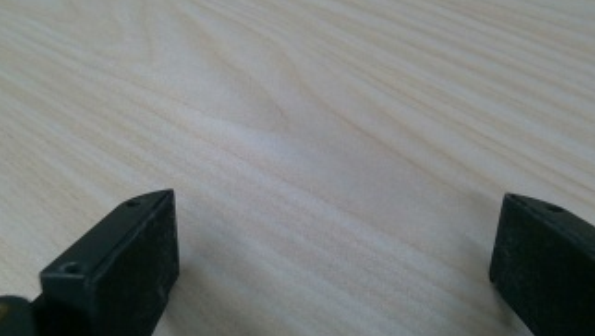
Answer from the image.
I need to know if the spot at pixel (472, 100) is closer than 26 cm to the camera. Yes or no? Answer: yes
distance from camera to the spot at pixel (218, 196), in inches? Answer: The depth is 4.4 in.
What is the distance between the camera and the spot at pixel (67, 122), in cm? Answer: Approximately 12.6 cm.
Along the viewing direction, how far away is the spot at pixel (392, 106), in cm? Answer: The spot at pixel (392, 106) sits about 13.0 cm away.
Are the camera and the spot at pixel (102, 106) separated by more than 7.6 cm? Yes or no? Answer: yes
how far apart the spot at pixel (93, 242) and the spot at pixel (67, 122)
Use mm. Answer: Straight line: 77 mm.
